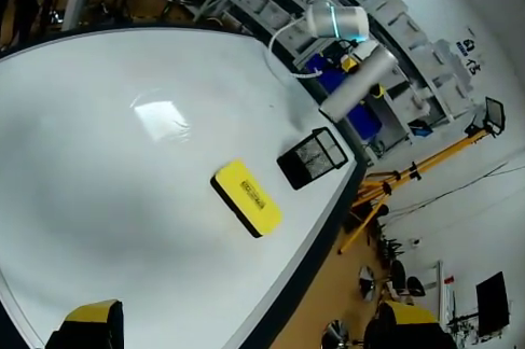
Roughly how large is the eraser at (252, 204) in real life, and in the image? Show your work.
True span ≈ 11.3 cm
Edge pixels: (222, 166), (272, 230)
Span in pixels = √((272 − 222)² + (230 − 166)²) = 81 px
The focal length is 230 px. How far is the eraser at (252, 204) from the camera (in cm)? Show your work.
Depth = focal length × true span / span in pixels = 230 × 11.3 / 81 = 32.1 cm
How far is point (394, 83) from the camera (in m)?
1.37
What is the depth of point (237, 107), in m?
0.42
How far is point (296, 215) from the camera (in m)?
0.40
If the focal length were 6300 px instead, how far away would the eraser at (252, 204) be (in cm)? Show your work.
Depth = focal length × true span / span in pixels = 6300 × 11.3 / 81 = 878.9 cm
